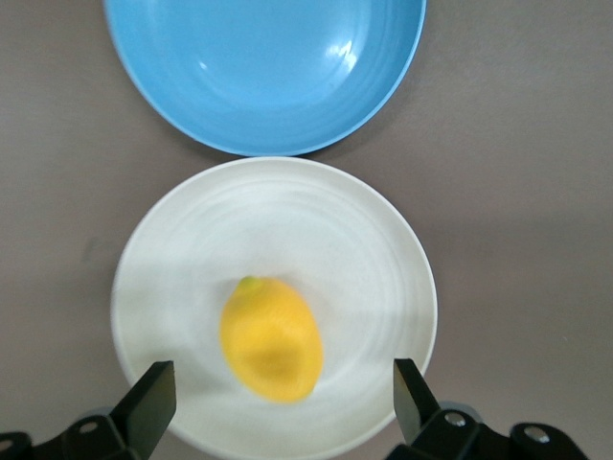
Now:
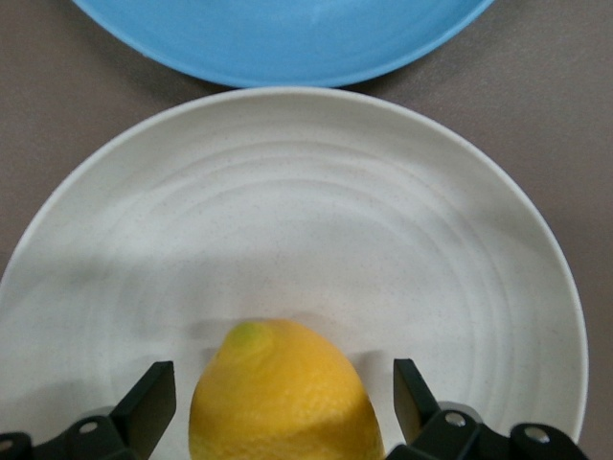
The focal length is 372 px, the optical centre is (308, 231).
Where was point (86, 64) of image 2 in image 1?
[157, 134]
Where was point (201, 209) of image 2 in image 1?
[224, 217]
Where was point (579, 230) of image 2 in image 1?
[448, 228]
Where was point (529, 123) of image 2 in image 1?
[414, 165]
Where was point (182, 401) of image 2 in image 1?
[213, 329]
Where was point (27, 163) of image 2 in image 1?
[123, 191]
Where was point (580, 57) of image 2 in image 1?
[443, 127]
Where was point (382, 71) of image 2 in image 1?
[320, 145]
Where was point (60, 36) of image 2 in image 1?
[143, 119]
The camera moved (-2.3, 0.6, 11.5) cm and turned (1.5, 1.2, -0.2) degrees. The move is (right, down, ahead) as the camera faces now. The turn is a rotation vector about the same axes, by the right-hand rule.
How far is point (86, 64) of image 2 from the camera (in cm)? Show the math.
In image 1: (157, 134)
Lens distortion: small
With the camera's turn undone = (157, 134) rotated by (-1.5, -1.2, 0.2) degrees = (149, 143)
Disparity in y = 143 − 64 = 79 px
Pixels from centre = 143 − 231 = -88 px
Depth = (focal length × move down − pixels from centre × move ahead) / disparity = (372 × 0.6 − (-88) × 11.5) / 79 = (223.2 − (-1012)) / 79 = 1235.2 / 79 = 15.6 cm
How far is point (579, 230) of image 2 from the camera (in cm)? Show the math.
In image 1: (448, 228)
Lens distortion: small
With the camera's turn undone = (448, 228) rotated by (-1.5, -1.2, 0.2) degrees = (439, 238)
Disparity in x = 439 − 579 = -140 px
Pixels from centre = 439 − 308 = 131 px
Depth = (focal length × move right − pixels from centre × move ahead) / disparity = (372 × (-2.3) − 131 × 11.5) / (-140) = (-855.6 − 1506.5) / (-140) = -2362.1 / (-140) = 16.9 cm
